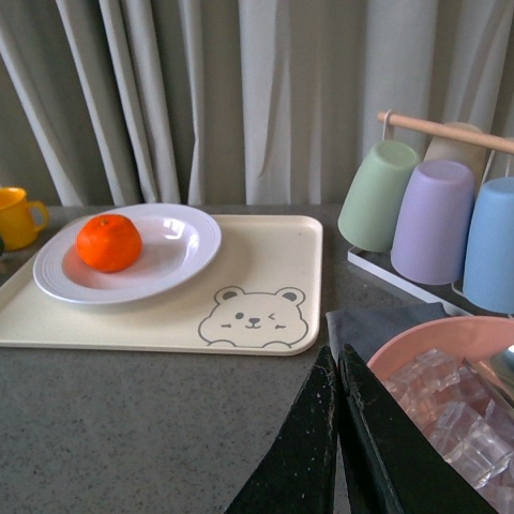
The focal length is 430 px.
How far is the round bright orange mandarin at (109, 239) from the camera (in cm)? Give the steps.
True span ≈ 7.1 cm
Endpoints: (109, 214), (109, 272)
Apparent span = 272 - 214 = 58 px
Depth = focal length · true span / apparent span = 430 · 7.1 / 58 = 52.6 cm
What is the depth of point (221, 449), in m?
0.333
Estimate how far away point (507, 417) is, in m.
0.262
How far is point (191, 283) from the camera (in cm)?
51.9
